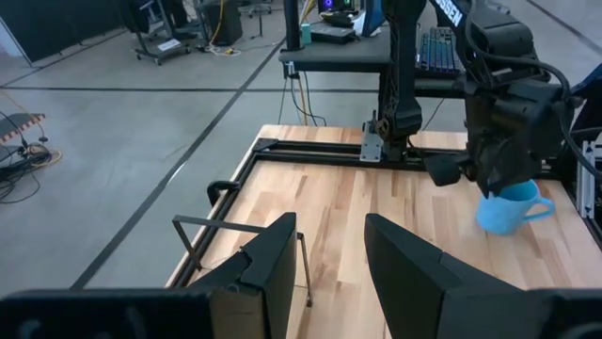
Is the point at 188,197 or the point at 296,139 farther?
the point at 188,197

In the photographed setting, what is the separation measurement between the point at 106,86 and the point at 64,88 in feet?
2.057

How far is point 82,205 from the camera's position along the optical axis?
2236 mm

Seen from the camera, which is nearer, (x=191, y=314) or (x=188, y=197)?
(x=191, y=314)

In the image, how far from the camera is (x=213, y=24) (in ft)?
15.236

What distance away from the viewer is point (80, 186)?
2.429 metres

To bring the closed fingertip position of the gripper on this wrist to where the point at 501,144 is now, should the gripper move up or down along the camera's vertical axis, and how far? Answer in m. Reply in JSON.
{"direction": "up", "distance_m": 0.059}

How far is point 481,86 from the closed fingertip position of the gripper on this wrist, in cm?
41.2

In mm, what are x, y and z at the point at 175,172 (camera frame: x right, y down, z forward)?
(-1039, -3, 2468)

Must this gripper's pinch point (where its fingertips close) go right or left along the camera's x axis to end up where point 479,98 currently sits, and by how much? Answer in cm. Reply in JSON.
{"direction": "right", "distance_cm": 23.8}

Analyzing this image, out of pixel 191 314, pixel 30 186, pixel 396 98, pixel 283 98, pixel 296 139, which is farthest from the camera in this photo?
pixel 283 98

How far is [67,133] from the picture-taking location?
3.163 m

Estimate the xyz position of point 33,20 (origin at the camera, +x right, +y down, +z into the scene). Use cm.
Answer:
(-411.7, -232.9, 461.2)

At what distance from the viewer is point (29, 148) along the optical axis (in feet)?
9.580

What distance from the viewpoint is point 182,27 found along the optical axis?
4993 mm

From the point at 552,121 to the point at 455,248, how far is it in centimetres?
29.7

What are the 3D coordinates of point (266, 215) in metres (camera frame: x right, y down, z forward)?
(-0.084, 0.096, 0.696)

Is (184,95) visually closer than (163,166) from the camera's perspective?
No

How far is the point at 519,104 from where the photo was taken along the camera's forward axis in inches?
15.00

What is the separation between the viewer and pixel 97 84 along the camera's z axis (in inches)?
162.86

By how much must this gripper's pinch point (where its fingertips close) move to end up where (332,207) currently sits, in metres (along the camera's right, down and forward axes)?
(0.056, 0.059, 0.588)

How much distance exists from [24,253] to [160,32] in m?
4.379

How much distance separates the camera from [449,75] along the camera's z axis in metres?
0.981

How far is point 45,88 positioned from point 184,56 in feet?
6.426

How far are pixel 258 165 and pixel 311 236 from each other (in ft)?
0.997

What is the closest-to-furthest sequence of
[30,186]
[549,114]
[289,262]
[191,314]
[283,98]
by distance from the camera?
1. [191,314]
2. [289,262]
3. [549,114]
4. [30,186]
5. [283,98]

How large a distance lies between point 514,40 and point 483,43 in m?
0.036
